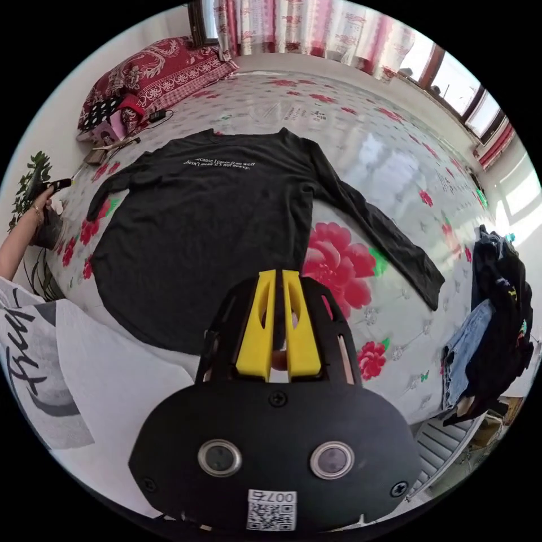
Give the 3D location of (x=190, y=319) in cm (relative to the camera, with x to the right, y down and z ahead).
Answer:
(-15.8, 8.5, 27.9)

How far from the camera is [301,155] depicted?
0.378 meters

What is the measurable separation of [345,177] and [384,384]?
0.542m

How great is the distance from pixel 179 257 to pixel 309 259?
0.275 m

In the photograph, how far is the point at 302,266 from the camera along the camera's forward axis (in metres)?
0.306

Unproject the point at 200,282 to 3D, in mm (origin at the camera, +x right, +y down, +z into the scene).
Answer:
(-140, 13, 296)

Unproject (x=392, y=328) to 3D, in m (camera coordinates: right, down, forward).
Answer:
(0.271, 0.118, 0.279)

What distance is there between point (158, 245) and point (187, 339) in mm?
225

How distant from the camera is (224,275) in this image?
0.300 metres

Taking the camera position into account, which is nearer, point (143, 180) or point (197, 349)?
point (197, 349)

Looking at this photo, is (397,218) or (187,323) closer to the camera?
(187,323)

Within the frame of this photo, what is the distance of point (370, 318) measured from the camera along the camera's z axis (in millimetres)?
285

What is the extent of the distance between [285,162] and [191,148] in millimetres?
332

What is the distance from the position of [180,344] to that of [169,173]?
480 mm

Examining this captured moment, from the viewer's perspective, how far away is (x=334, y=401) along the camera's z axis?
0.042 m

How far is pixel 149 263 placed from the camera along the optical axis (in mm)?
305

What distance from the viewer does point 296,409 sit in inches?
1.61

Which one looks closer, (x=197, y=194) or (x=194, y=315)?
(x=194, y=315)

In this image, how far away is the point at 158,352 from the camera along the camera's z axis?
260 millimetres

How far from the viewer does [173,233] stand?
32.1cm

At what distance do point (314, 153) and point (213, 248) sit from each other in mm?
382
